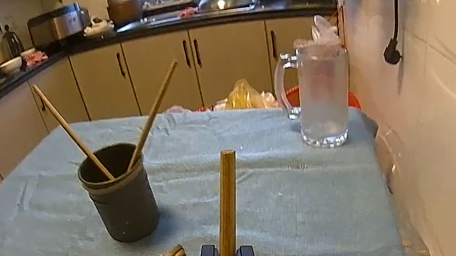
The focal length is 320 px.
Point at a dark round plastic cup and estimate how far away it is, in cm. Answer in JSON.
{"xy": [126, 205], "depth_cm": 35.7}
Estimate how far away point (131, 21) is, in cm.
176.2
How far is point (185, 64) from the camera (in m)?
1.52
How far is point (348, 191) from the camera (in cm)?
40.2
